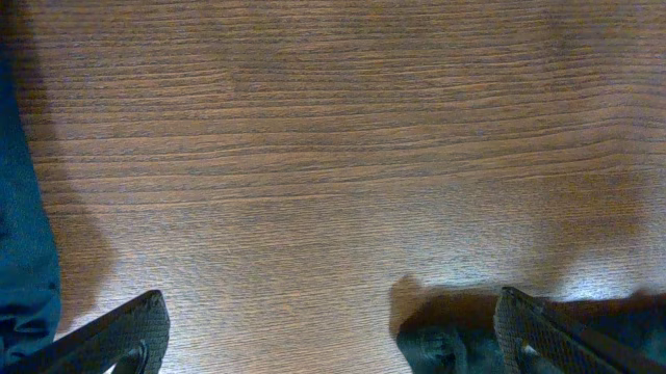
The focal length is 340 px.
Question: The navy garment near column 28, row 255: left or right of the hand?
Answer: left

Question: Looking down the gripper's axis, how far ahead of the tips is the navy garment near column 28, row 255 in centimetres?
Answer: 4.7

